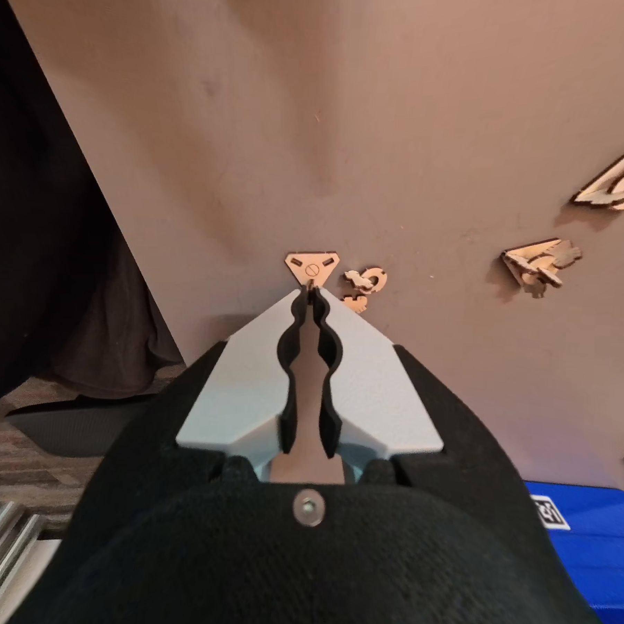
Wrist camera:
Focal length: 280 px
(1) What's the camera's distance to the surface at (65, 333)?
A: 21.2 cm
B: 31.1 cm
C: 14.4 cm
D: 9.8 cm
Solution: A
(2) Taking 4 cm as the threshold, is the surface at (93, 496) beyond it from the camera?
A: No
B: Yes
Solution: B
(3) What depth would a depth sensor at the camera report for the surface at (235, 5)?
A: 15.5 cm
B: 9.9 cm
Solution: B
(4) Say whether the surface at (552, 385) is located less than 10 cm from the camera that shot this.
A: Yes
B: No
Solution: B
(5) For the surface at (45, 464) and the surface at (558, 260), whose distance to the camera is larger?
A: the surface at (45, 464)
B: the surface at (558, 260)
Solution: A
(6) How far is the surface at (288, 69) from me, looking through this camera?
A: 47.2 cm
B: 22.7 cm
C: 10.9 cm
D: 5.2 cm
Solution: C
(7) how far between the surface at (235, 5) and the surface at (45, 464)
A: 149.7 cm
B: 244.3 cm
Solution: B
